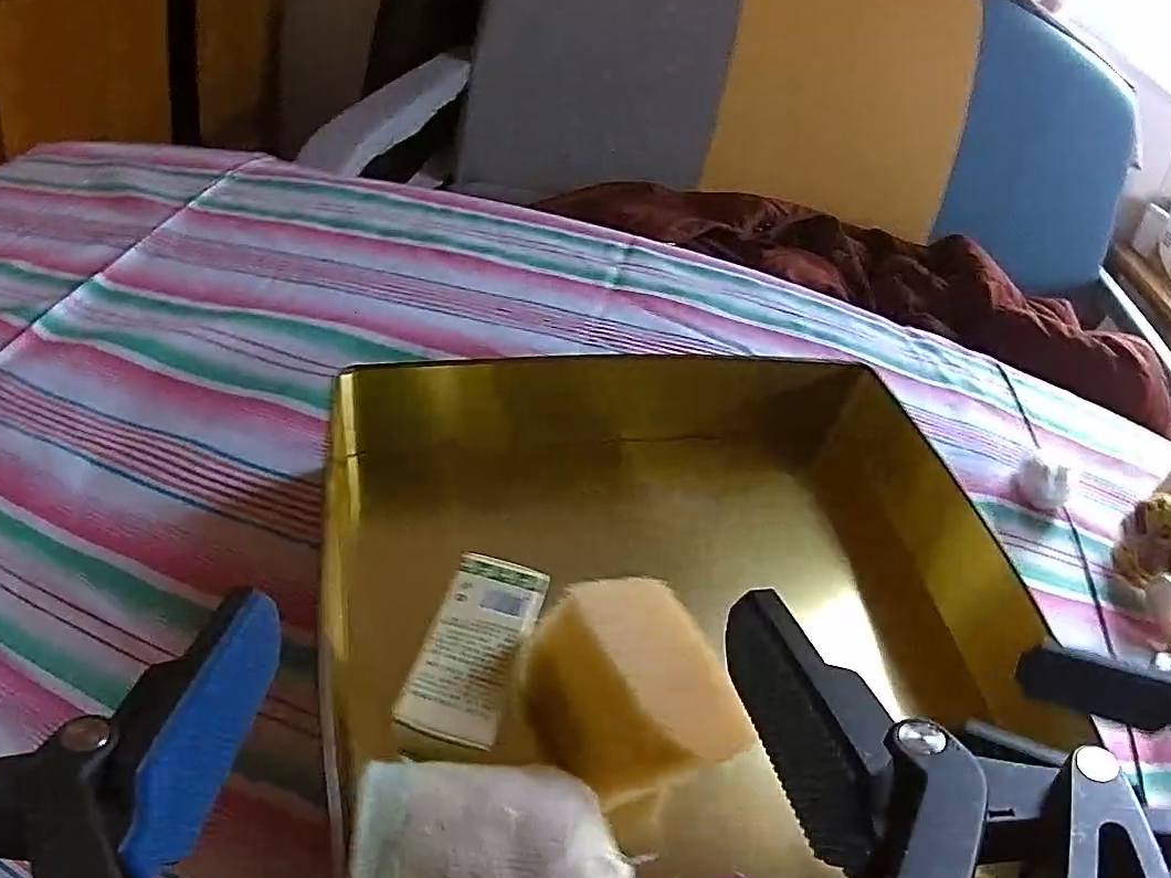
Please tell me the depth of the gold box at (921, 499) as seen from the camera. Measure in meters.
I'd estimate 0.288 m.
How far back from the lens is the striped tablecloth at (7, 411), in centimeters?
30.3 cm from the camera.
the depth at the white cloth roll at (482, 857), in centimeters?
Depth: 14.8 cm.
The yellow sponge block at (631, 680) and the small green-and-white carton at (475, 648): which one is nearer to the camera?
Going with the yellow sponge block.
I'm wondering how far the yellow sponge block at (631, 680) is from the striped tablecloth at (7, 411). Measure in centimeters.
34.0 cm
